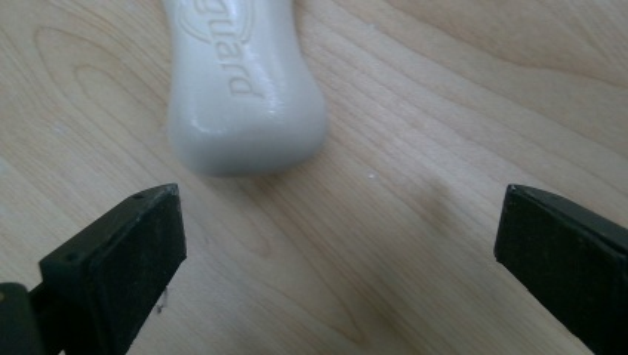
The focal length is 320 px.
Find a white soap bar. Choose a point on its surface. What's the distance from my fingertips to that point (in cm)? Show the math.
Where the fingertips would meet: at (338, 196), depth ~ 11.2 cm
White soap bar: at (248, 117), depth ~ 9.1 cm
Forward = object depth - fingertip depth = 9.1 - 11.2 = -2.1 cm
Right of the fingertips ~ -2.7 cm
Down from the fingertips ~ -2.3 cm
Distance = sqrt(forward**2 + right**2 + down**2) = sqrt((-2.1)**2 + (-2.7)**2 + (-2.3)**2) = 4.1 cm
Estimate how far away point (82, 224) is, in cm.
12.5
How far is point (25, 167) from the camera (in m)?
0.126
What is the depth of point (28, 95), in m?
0.126
